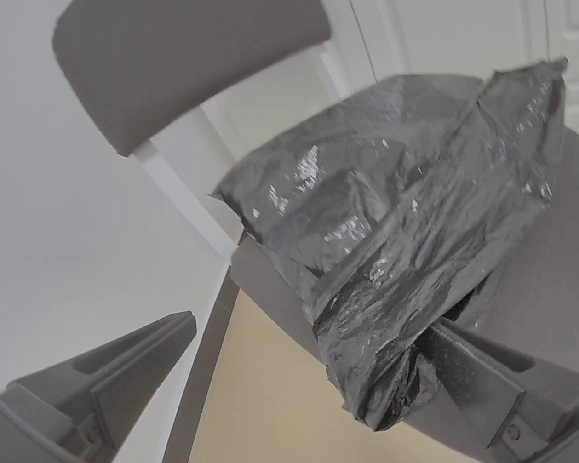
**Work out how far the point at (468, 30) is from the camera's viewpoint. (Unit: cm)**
27.0cm

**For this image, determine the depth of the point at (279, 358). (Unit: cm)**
64.5cm

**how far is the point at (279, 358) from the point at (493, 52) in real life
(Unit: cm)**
89.8cm

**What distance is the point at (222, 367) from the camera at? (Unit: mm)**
700mm

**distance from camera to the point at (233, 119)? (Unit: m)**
0.525m

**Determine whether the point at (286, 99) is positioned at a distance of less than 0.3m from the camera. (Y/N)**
N

